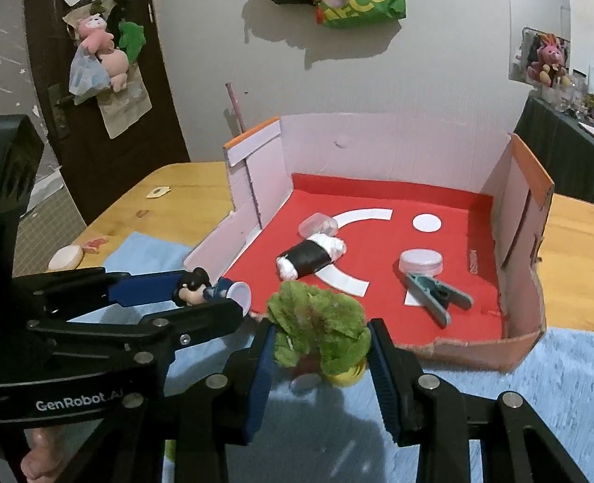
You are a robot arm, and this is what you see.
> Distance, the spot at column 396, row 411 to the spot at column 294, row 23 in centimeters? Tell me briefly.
137.5 centimeters or so.
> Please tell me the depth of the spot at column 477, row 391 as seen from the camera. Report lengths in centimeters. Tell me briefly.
14.8 centimeters.
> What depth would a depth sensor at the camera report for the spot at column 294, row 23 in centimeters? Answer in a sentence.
It's 99.5 centimeters away.
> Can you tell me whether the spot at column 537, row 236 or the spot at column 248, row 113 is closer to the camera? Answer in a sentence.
The spot at column 537, row 236 is the nearer one.
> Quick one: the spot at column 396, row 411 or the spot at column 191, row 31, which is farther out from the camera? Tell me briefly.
Looks like the spot at column 191, row 31.
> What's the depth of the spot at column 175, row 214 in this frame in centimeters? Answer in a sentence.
Its depth is about 42.1 centimeters.
